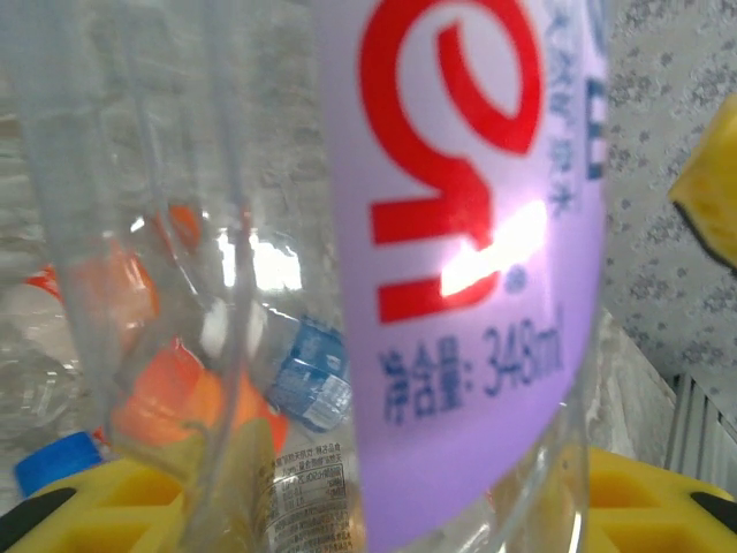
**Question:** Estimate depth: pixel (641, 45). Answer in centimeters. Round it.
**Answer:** about 50cm

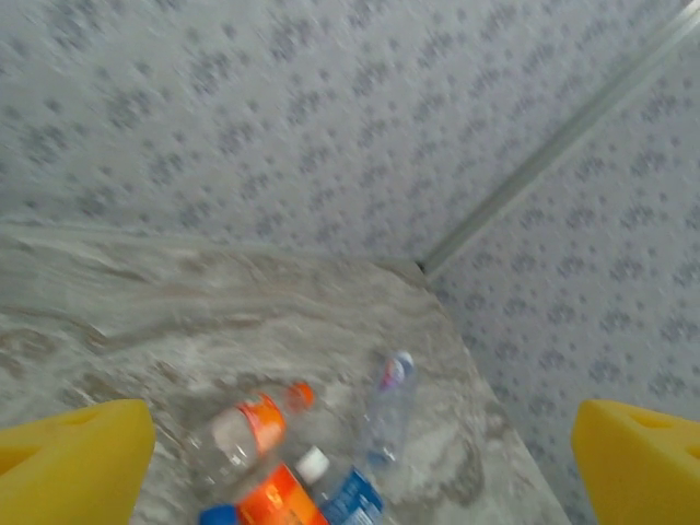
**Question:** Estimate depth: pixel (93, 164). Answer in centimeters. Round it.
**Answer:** about 45cm

